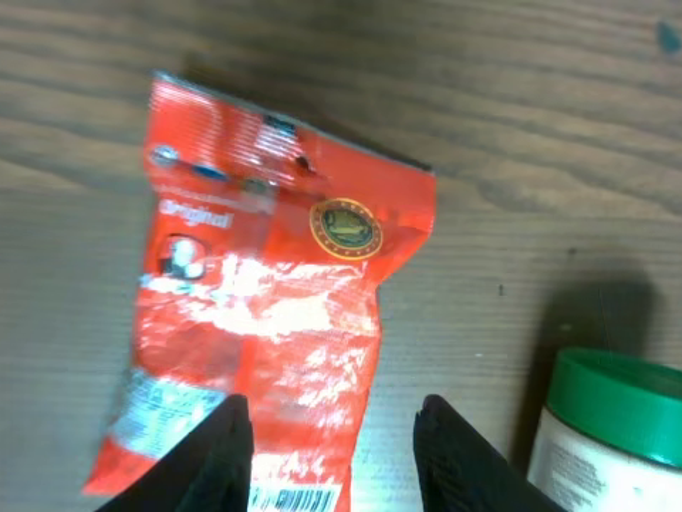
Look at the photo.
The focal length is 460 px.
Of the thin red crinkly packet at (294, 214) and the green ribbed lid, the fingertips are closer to the thin red crinkly packet.
